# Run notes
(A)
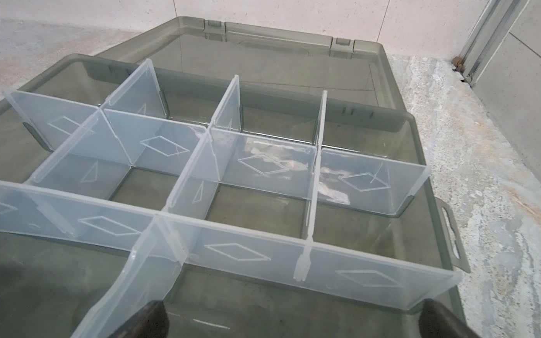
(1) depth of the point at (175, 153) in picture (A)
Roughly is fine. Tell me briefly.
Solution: About 20 cm from the camera.
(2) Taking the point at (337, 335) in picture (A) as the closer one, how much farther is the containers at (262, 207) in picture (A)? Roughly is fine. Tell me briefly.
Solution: The gap is 5 cm.
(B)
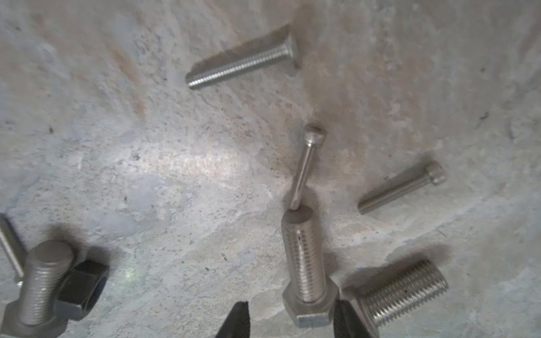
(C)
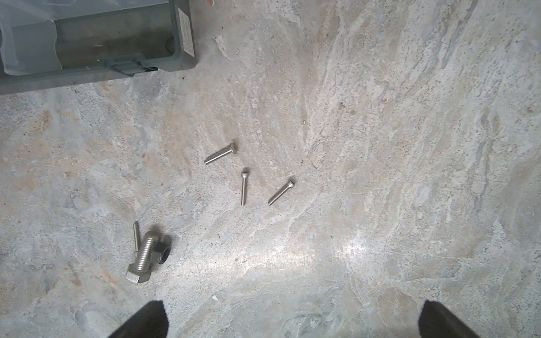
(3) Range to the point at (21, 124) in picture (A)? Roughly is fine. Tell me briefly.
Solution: Roughly 20 cm.
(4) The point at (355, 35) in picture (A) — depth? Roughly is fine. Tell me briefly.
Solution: Somewhere near 39 cm.
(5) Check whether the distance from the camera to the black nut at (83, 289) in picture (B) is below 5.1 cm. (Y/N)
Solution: N
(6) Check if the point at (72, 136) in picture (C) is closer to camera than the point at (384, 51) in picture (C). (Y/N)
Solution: N
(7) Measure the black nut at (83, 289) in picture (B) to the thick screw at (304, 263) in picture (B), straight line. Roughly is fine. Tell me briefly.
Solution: Somewhere around 10 cm.
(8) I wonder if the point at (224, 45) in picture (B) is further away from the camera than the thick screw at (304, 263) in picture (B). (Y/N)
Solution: N
